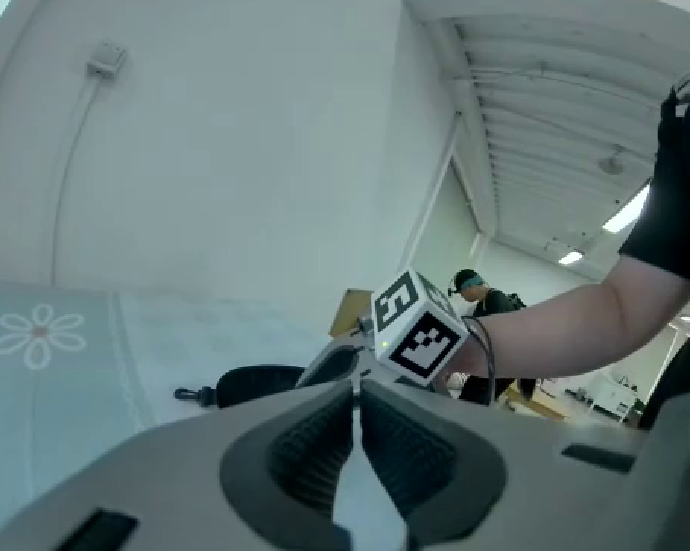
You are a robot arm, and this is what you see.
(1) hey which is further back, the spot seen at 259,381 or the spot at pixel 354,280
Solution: spot at pixel 354,280
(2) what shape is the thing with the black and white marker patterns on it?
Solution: a cube
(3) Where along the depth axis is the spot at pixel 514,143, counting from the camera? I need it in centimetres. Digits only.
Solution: 178
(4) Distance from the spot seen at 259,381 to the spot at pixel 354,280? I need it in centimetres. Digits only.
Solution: 109
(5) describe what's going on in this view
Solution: A gripper with dark ribbed fingers is in the foreground, next to a surface with a pale floral cover. Someone's bare arm reaches in from the right, by a second device carrying a black and white marker cube. Another person wearing a dark cap stands further back in a white room with ceiling lights.
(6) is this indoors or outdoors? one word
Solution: indoors
